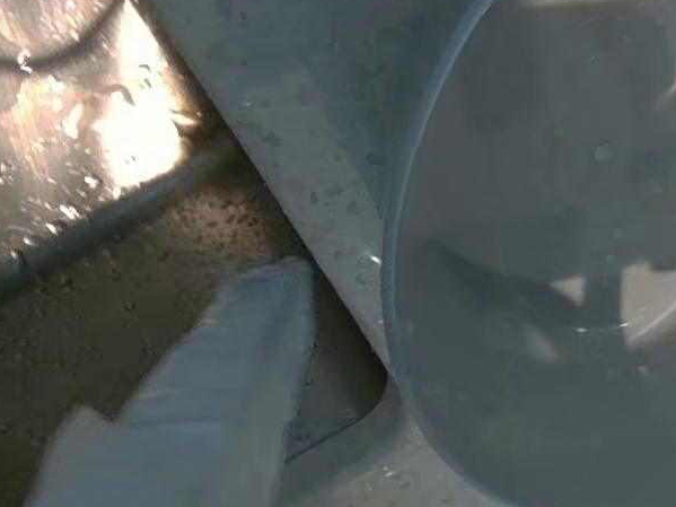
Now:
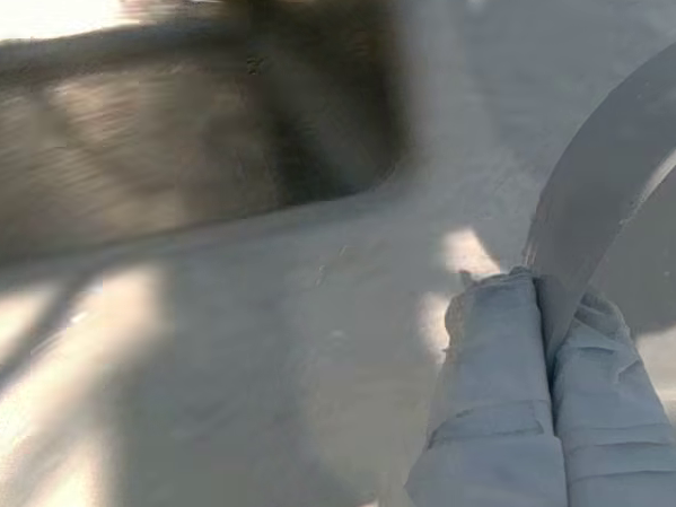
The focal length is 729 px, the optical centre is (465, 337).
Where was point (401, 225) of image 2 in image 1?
[408, 435]
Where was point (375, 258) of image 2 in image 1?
[392, 472]
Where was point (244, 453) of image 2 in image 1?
out of view
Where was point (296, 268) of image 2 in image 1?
out of view
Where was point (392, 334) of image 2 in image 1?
out of view
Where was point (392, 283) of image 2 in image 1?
[419, 487]
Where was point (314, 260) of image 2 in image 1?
[330, 497]
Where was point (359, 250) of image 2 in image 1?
[373, 472]
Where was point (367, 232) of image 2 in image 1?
[375, 454]
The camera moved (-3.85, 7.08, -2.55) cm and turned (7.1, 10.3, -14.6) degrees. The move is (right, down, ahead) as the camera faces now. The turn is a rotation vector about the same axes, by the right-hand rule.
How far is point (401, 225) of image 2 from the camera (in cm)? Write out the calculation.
Same point in image 1: (408, 435)
Lens distortion: small
Corrected for the turn = (408, 435) rotated by (-7.1, -10.3, 14.6) degrees = (235, 497)
Disparity in y = 497 - 225 = 272 px
Pixels from centre = 497 - 337 = 160 px
Depth = (focal length * move down - pixels from centre * move ahead) / disparity = (729 * 7.08 - 160 * (-2.55)) / 272 = (5161.32 - (-408)) / 272 = 5569.32 / 272 = 20.5 cm
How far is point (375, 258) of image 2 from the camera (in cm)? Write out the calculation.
Same point in image 1: (392, 472)
Lens distortion: small
Corrected for the turn = (392, 472) rotated by (-7.1, -10.3, 14.6) degrees = (206, 533)
Disparity in y = 533 - 258 = 275 px
Pixels from centre = 533 - 337 = 196 px
Depth = (focal length * move down - pixels from centre * move ahead) / disparity = (729 * 7.08 - 196 * (-2.55)) / 275 = (5161.32 - (-499.8)) / 275 = 5661.12 / 275 = 20.6 cm
